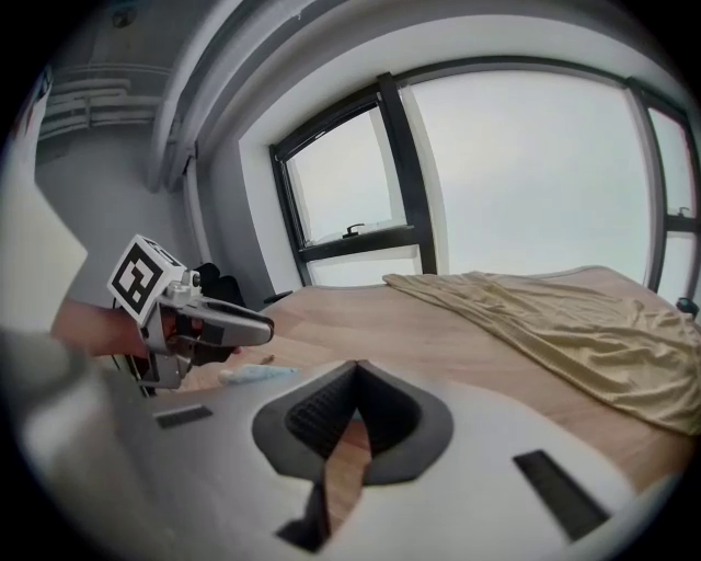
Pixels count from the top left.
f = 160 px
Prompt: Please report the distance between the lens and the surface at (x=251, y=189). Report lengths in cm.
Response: 91.2

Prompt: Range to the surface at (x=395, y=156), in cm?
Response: 70.4

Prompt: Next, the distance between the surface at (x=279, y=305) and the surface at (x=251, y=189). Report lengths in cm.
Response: 81.3

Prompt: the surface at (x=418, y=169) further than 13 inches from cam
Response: Yes

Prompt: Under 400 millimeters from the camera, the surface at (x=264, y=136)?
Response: No

